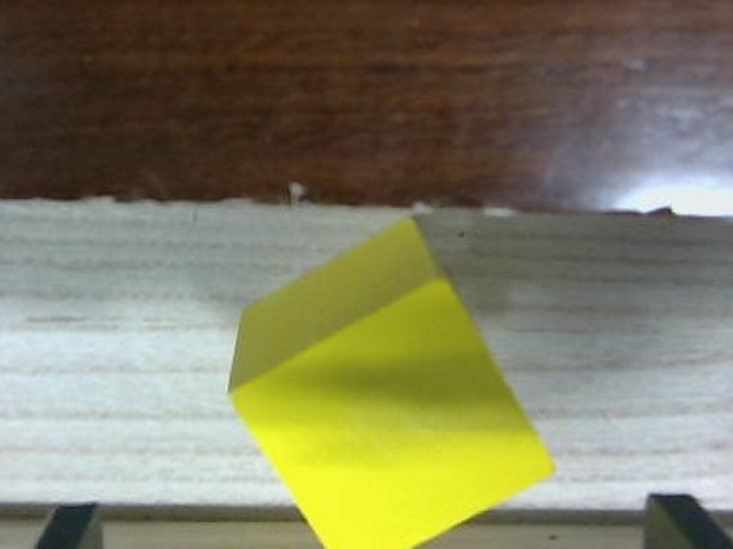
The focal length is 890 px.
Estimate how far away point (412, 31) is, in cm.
12.3
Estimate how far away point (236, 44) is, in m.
0.123
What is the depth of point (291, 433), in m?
0.178
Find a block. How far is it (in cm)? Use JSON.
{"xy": [389, 417], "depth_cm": 17.8}
